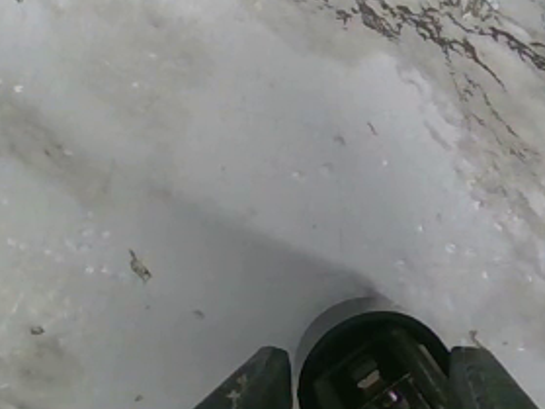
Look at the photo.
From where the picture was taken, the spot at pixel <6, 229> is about sixteen centimetres away.
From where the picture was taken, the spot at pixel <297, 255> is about seventeen centimetres away.
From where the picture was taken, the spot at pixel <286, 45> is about sixteen centimetres away.
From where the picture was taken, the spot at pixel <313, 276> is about seventeen centimetres away.
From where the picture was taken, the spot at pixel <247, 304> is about seventeen centimetres away.
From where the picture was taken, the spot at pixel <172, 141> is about sixteen centimetres away.
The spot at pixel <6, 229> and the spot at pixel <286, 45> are six centimetres apart.
